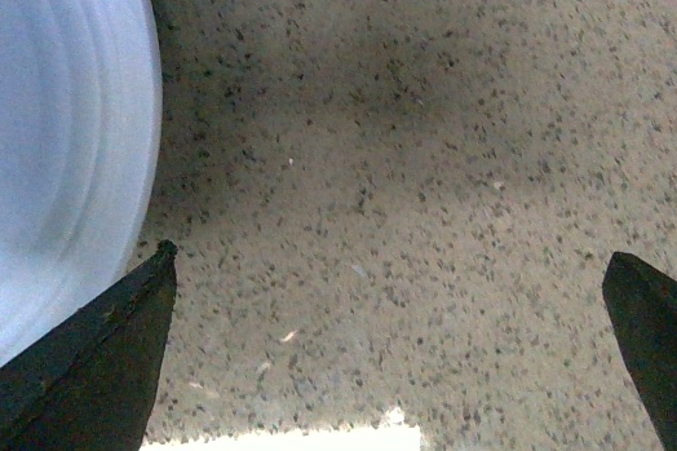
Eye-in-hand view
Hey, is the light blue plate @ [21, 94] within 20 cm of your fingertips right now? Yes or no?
yes
